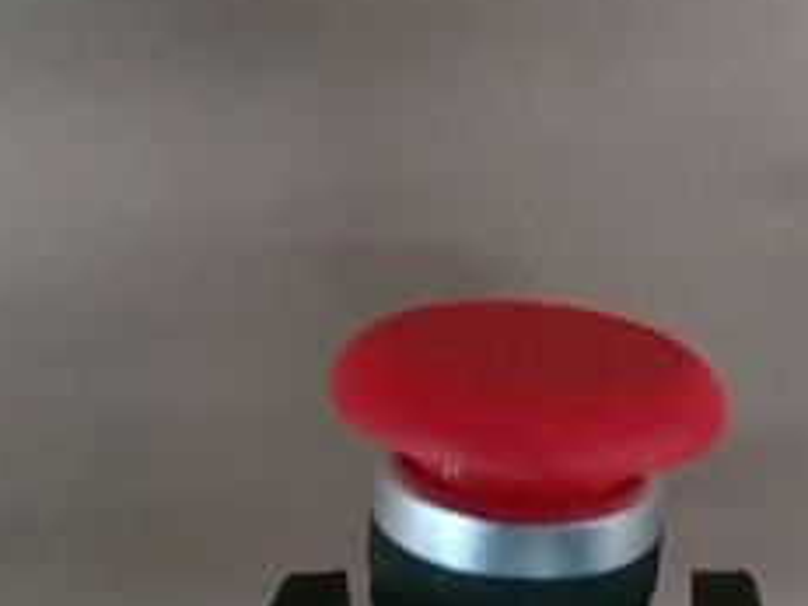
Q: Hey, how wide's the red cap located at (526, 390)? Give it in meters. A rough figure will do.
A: 0.04 m
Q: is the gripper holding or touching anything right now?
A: it doesn't look like it, since there's a gap between each dark tip at the bottom and the thing in the middle.
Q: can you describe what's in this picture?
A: there's a red mushroom-shaped button top with a silver ring and a black body under it, cut off by the bottom of the frame. a small dark piece pokes up on each side of it. the background is a plain, blurry greyish-brown surface.
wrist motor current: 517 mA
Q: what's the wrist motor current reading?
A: 517 mA
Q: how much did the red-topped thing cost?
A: can't tell from a photo
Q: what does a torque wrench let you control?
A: how tightly a bolt or nut is turned
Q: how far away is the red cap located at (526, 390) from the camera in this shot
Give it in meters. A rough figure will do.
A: 0.13 m
